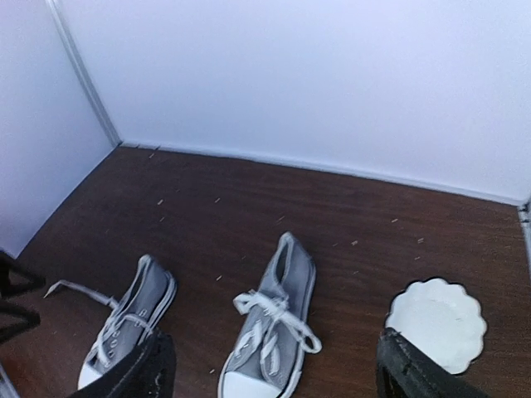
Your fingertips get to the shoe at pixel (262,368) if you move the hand 1.0 cm left, 20.4 cm down and 11.5 cm forward.
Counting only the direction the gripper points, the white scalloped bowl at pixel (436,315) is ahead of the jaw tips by 15.2 cm.
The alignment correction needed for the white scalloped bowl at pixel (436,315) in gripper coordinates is 21.6 cm right and 17.7 cm down.
